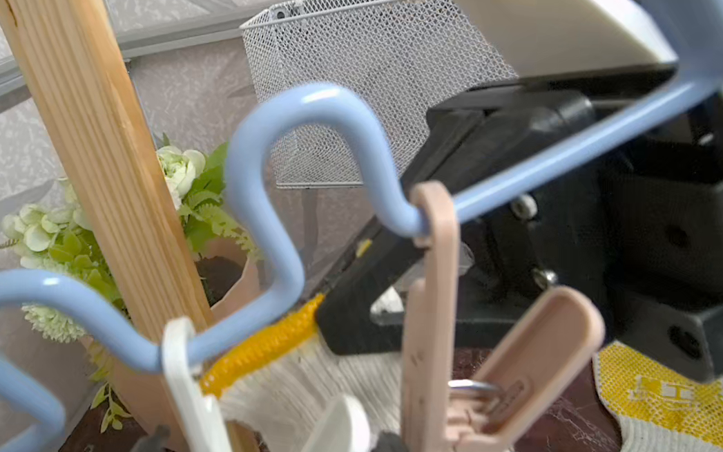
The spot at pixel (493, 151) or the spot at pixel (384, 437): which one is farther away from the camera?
the spot at pixel (493, 151)
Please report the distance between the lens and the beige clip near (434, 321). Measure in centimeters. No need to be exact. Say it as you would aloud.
eleven centimetres
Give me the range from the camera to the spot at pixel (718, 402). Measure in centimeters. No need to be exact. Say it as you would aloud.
fifty-one centimetres
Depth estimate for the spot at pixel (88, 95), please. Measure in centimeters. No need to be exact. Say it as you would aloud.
eighteen centimetres
